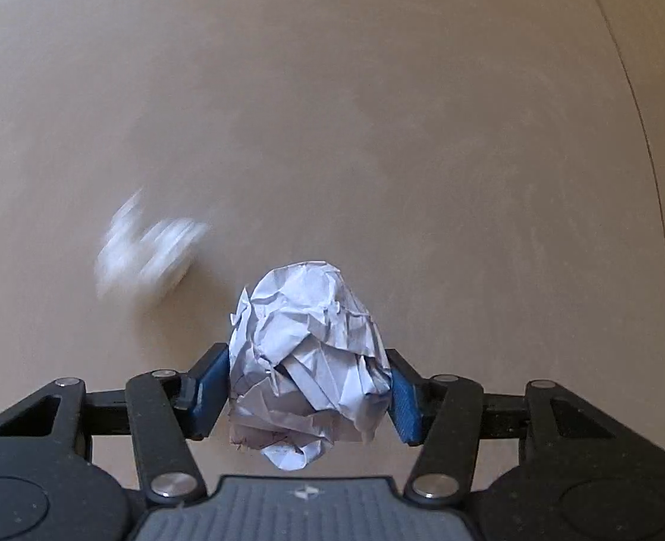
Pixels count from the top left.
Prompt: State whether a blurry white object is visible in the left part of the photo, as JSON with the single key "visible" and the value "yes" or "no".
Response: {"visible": "yes"}

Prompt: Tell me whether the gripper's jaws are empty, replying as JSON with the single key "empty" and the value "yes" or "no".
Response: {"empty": "no"}

Prompt: Does pixel [66, 78] appear closer to the camera than pixel [638, 52] in this picture? (Y/N)
Response: Y

Prompt: Work out how far the crumpled paper ball @ [306, 370] is from the spot @ [380, 83].
Response: Approximately 0.138 m

Prompt: how much further is the spot @ [380, 83] than the crumpled paper ball @ [306, 370] from the cam
Response: Approximately 0.080 m

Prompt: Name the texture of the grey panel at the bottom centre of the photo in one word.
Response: Ribbed

Prompt: Distance of pixel [416, 422] from the lens?
Response: Approximately 0.094 m

